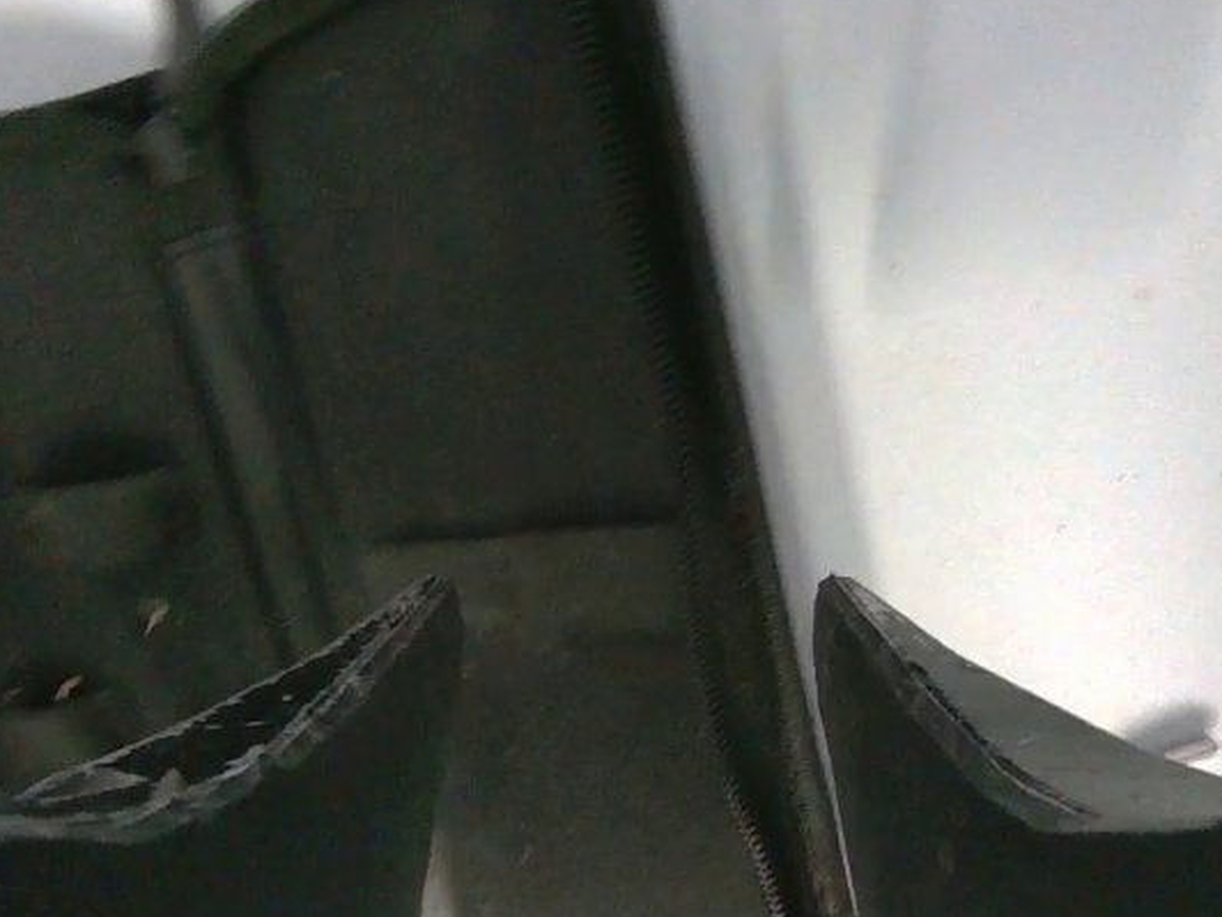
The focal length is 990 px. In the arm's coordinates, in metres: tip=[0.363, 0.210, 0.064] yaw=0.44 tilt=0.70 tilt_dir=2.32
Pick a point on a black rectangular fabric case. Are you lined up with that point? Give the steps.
Black rectangular fabric case: pixel (235, 334)
Where the gripper would land, going straight down: (661, 569)
Offset right in the image ≈ -0.093 m
Offset up in the image ≈ 0.036 m
Image right, in the arm's axes = (cos(yaw), sin(yaw)) = (cos(0.44), sin(0.44)) = (0.905, 0.426)
Image up, in the arm's axes = (-sin(yaw), cos(yaw)) = (-0.426, 0.905)
Move = offset right × image right + offset up × image up = -0.093 × (0.905, 0.426) + 0.036 × (-0.426, 0.905) = (-0.100, -0.007) m
Target = tip + move = (0.363, 0.210) + (-0.100, -0.007) = (0.263, 0.203) m
Distance to move = √((-0.100)² + (-0.007)²) = 0.100 m
Lined up (within 0.02 m)? 0.100 ≥ 0.02, so no
